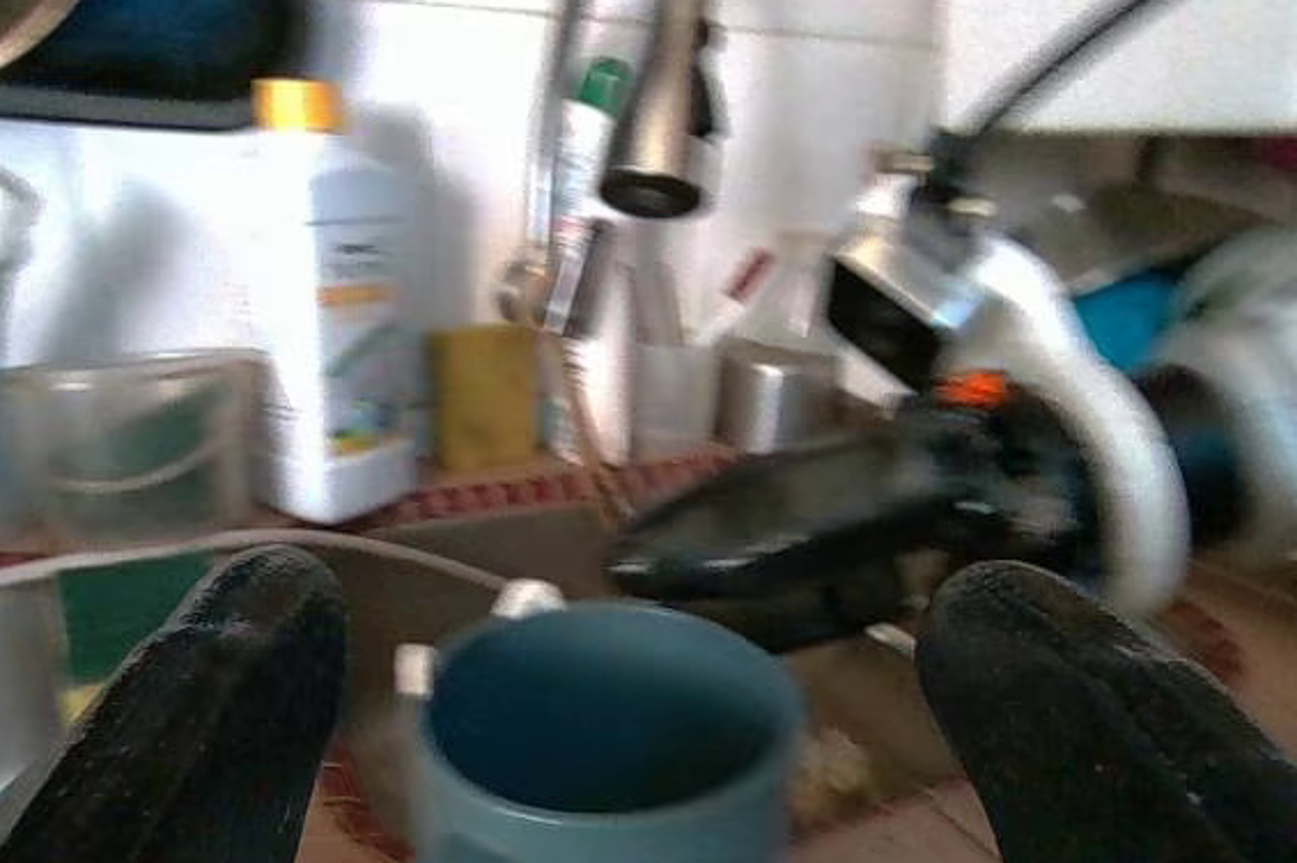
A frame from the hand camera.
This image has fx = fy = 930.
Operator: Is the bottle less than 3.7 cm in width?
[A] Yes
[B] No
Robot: B
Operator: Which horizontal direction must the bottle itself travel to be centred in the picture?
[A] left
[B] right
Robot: B
